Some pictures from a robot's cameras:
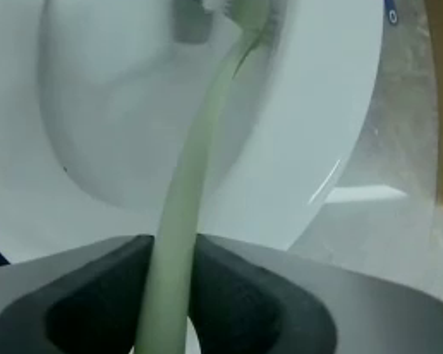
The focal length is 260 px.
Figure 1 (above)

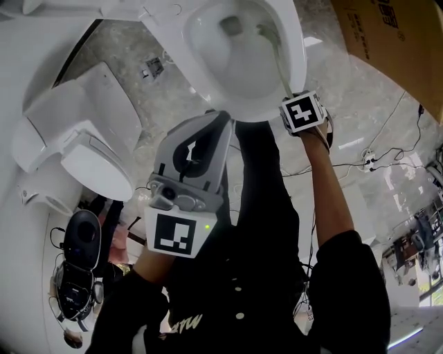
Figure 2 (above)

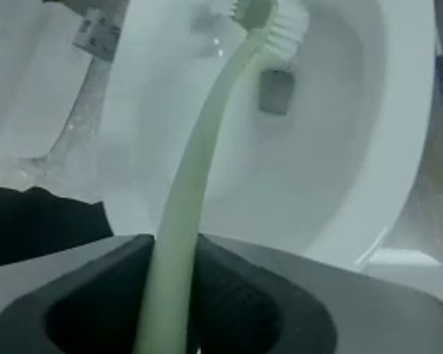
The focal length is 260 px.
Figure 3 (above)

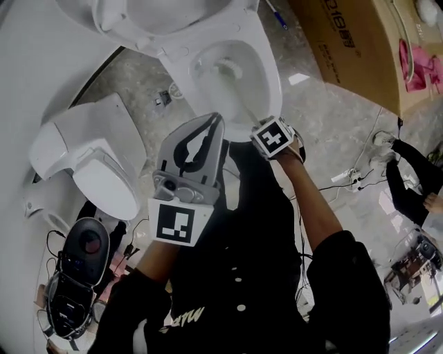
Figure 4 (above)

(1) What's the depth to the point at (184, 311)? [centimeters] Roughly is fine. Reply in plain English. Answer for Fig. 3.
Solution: I'd estimate 10 cm.
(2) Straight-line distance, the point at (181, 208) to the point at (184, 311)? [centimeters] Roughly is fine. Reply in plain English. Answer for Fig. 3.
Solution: Best guess: 4 cm.
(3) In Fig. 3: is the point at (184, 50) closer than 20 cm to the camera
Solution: no
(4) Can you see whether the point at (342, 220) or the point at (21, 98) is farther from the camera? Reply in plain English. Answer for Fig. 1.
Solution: The point at (342, 220) sits farther back.
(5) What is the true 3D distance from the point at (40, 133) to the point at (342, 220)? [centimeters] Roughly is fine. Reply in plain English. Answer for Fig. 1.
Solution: Looks like 48 cm.
